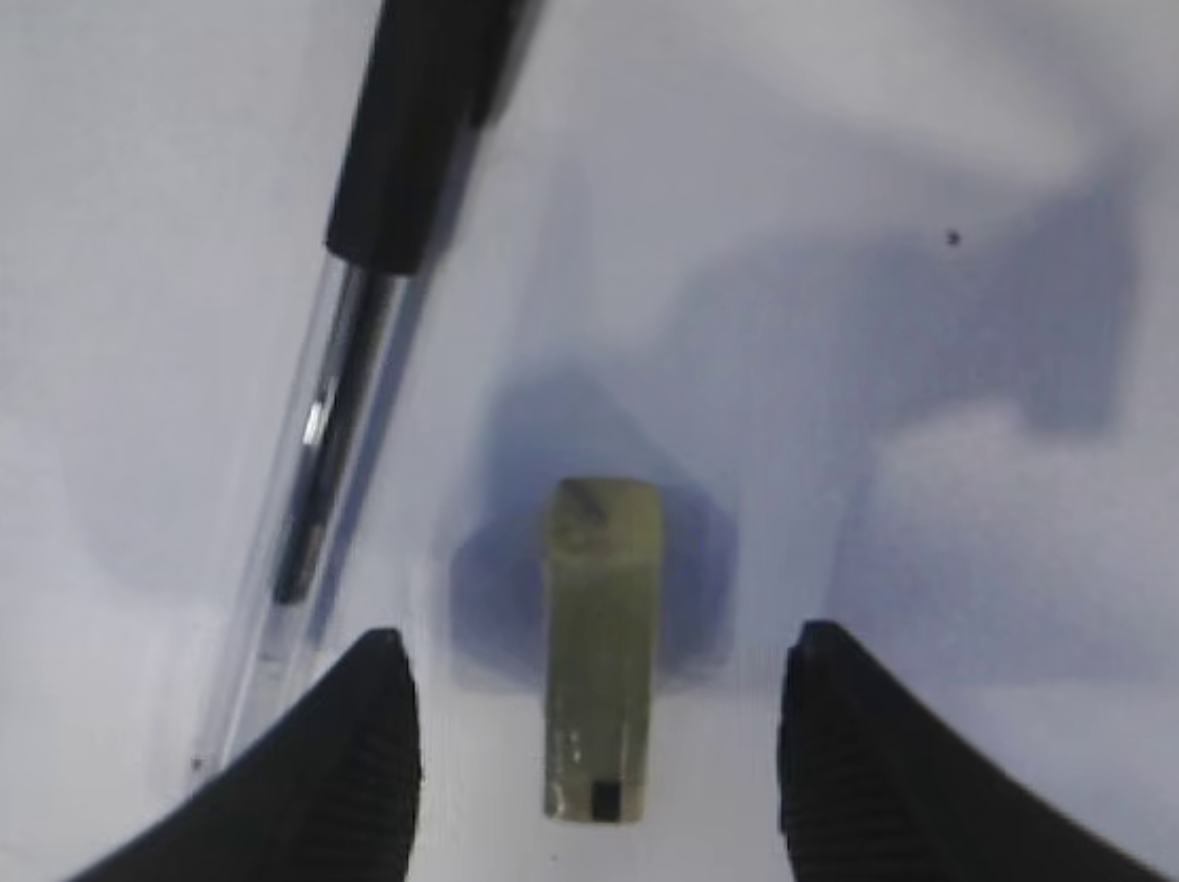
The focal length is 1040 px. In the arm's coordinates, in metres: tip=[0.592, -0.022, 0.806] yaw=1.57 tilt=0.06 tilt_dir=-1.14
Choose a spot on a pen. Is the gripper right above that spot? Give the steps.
Pen: at (356, 352)
Where the gripper would land: (592, 655)
Offset right in the image ≈ -0.027 m
Offset up in the image ≈ 0.033 m
Image right, in the arm's axes = (cos(yaw), sin(yaw)) = (cos(1.57), sin(1.57)) = (0.001, 1.000)
Image up, in the arm's axes = (-sin(yaw), cos(yaw)) = (-1.000, 0.001)
Move = offset right * image right + offset up * image up = -0.027 * (0.001, 1.000) + 0.033 * (-1.000, 0.001) = (-0.033, -0.027) m
Goal = tip + move = (0.592, -0.022) + (-0.033, -0.027) = (0.559, -0.049) m
Distance to move = sqrt((-0.033)^2 + (-0.027)^2) = 0.043 m
Lined up (within 0.02 m)? 0.043 >= 0.02, so no
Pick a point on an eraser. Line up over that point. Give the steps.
Eraser: at (600, 644)
Where the gripper would land: (592, 655)
Offset right in the image ≈ 0.001 m
Offset up in the image ≈ 0.009 m
Image right, in the arm's axes = (cos(yaw), sin(yaw)) = (cos(1.57), sin(1.57)) = (0.001, 1.000)
Image up, in the arm's axes = (-sin(yaw), cos(yaw)) = (-1.000, 0.001)
Move = offset right * image right + offset up * image up = 0.001 * (0.001, 1.000) + 0.009 * (-1.000, 0.001) = (-0.009, 0.001) m
Goal = tip + move = (0.592, -0.022) + (-0.009, 0.001) = (0.583, -0.021) m
Distance to move = sqrt((-0.009)^2 + 0.001^2) = 0.009 m
Lined up before moving (within 0.02 m)? 0.009 < 0.02, so yes
